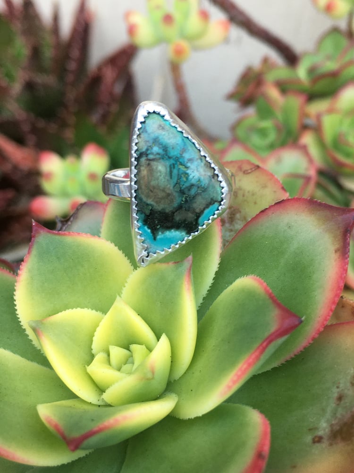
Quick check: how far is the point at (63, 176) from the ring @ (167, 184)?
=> About 9.3 cm apart.
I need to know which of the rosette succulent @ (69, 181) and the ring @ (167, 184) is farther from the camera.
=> The more distant is the rosette succulent.
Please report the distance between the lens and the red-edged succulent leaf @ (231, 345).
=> It's 10.1 cm away.
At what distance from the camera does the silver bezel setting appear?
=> It's about 11.2 cm away.
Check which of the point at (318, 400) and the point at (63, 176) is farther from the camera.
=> The point at (63, 176) is more distant.
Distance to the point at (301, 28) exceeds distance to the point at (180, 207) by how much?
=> Roughly 13.9 cm farther from the camera.
